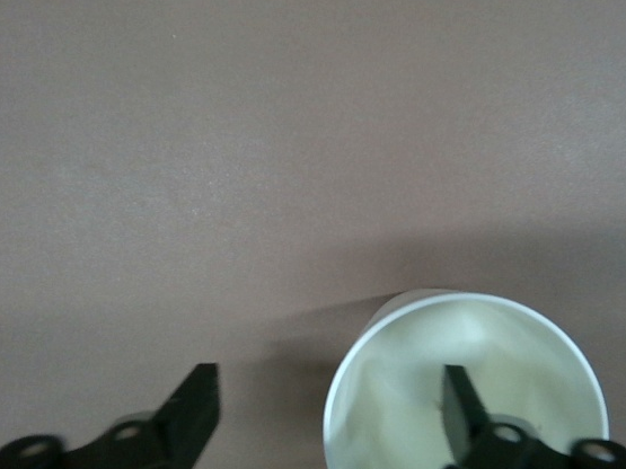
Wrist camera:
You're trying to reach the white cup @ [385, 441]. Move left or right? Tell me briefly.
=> Confirmed: right.
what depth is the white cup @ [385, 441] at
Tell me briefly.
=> Maybe 6.7 in.
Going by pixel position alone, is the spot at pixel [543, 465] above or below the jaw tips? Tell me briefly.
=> In the photo, the spot at pixel [543, 465] is below the jaw tips.
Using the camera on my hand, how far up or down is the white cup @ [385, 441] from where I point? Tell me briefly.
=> Offset is 0.8 in down.
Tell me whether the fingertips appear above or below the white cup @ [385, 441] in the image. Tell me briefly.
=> In the image, the fingertips are above the white cup @ [385, 441].
